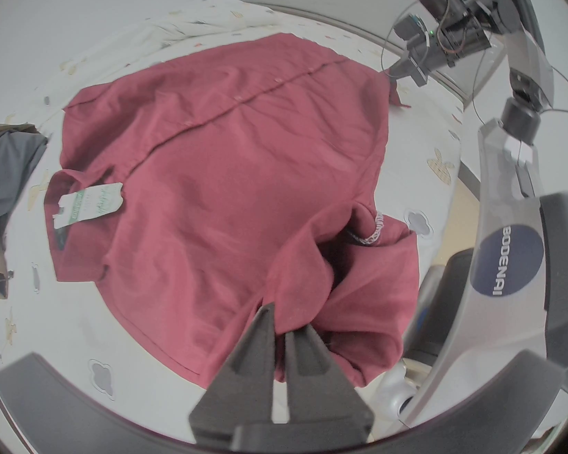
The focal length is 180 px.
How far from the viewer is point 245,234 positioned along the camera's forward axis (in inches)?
6.55

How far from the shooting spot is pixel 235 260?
15.6 cm

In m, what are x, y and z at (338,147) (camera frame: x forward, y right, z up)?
(0.214, 0.071, 0.102)

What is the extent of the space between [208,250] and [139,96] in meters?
0.283

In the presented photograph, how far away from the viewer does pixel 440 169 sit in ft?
0.812

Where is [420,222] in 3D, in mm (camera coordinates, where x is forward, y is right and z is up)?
(200, 177, 4)

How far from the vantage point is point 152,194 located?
0.163m

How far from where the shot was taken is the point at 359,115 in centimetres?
24.3

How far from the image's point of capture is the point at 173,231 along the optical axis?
151 millimetres

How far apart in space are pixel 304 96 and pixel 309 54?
228mm

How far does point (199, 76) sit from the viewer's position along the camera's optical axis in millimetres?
248

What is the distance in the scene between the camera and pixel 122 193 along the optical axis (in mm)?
162

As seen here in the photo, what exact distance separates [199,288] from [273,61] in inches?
17.56

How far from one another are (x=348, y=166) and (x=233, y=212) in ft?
0.475

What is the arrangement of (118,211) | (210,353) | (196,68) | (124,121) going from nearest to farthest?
(210,353) < (118,211) < (124,121) < (196,68)

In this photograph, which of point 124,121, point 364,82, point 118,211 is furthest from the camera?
point 364,82

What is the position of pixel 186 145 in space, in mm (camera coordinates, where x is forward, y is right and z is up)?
(194, -123, 102)

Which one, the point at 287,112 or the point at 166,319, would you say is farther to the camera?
the point at 287,112

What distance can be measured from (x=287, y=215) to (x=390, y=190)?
0.468ft

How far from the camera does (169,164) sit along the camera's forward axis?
180 millimetres

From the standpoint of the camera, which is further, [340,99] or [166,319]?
[340,99]

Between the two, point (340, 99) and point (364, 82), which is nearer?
point (340, 99)

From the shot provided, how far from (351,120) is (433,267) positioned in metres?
0.233
